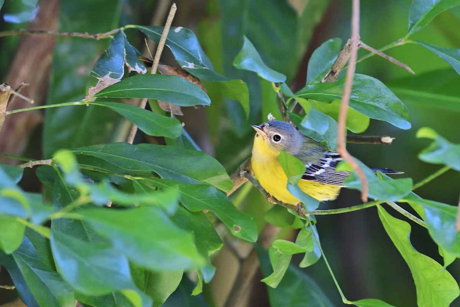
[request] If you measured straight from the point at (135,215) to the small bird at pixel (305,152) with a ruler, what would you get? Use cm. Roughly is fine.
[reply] 27 centimetres
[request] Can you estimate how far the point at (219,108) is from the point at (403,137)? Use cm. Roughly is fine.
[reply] 20 centimetres
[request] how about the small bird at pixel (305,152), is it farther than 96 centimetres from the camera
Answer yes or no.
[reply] no
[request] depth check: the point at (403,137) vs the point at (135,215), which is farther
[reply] the point at (403,137)
